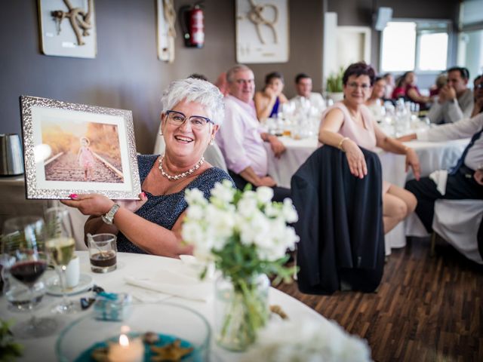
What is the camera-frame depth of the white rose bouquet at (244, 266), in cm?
88.5
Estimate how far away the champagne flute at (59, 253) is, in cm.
113.6
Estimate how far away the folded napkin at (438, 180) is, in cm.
368.4
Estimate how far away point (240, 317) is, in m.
0.927
